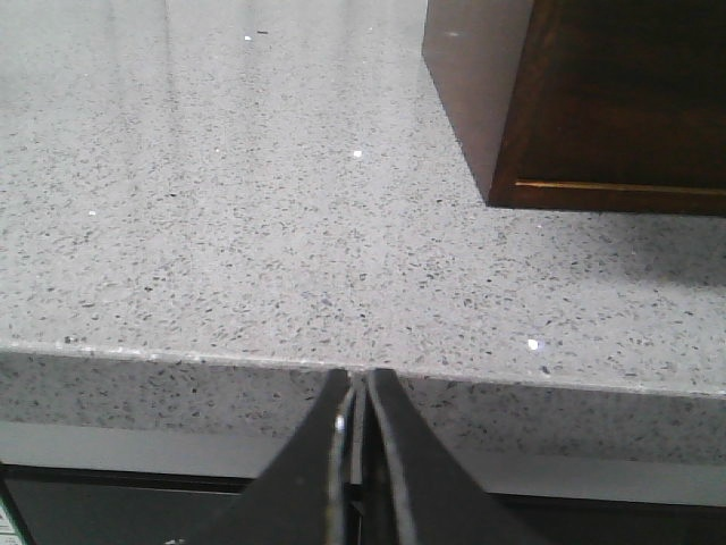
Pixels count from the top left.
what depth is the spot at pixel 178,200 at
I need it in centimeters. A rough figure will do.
26 cm.
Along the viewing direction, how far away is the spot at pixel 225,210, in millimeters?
257 mm.
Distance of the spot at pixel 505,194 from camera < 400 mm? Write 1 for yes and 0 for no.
1
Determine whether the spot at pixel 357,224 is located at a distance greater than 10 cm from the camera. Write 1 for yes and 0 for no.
1
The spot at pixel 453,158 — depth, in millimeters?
315 mm.
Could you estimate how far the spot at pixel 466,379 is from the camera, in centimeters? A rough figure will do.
18 cm.
